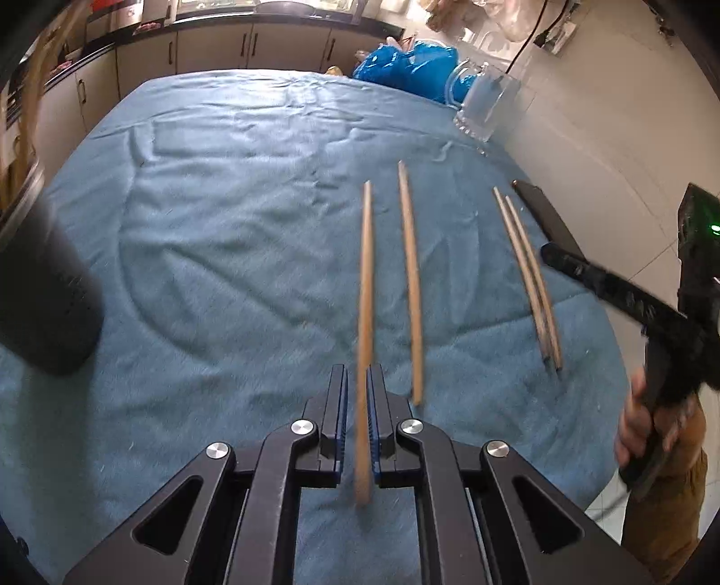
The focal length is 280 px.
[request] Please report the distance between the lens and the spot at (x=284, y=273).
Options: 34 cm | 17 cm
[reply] 17 cm
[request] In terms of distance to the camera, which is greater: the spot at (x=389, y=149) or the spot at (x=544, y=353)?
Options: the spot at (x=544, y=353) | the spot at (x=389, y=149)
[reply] the spot at (x=389, y=149)
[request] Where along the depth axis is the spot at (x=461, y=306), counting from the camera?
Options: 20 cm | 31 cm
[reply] 20 cm
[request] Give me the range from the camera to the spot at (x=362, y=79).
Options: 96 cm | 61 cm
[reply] 61 cm
